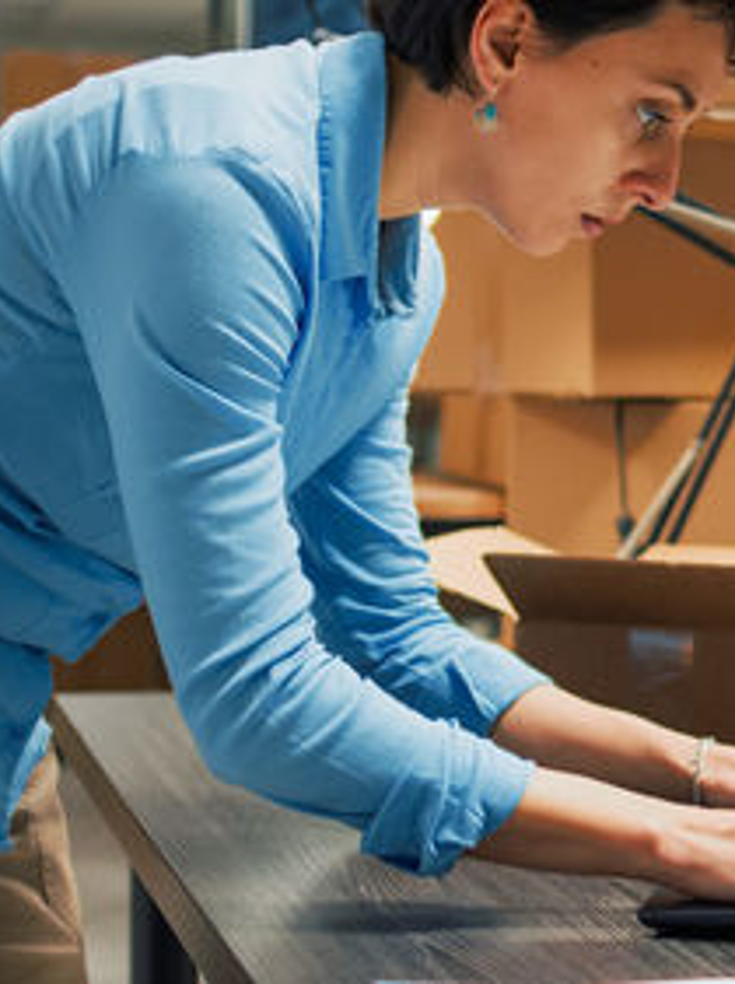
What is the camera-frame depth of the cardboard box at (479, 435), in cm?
342.5
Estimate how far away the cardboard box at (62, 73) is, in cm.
397.9
